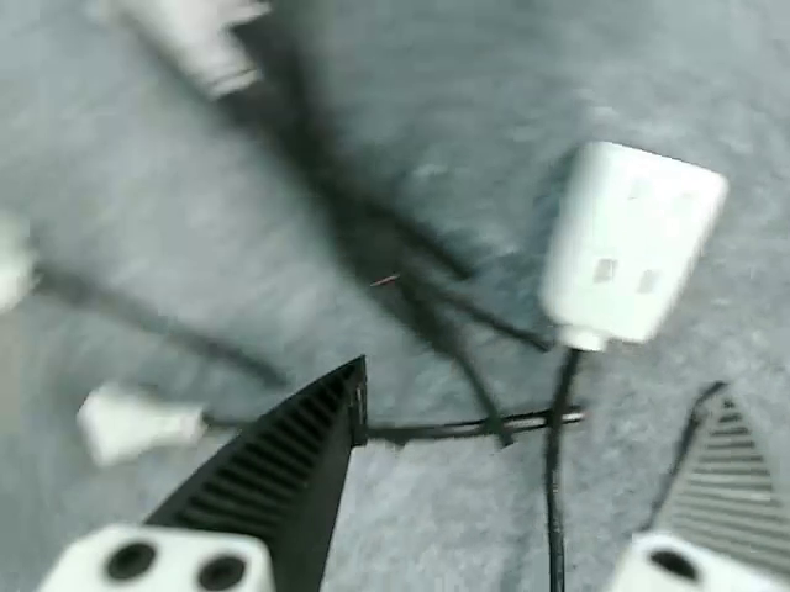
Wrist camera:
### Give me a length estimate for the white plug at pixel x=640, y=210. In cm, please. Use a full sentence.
In the real world, the longest dimension of the white plug at pixel x=640, y=210 is about 5.7 centimeters.

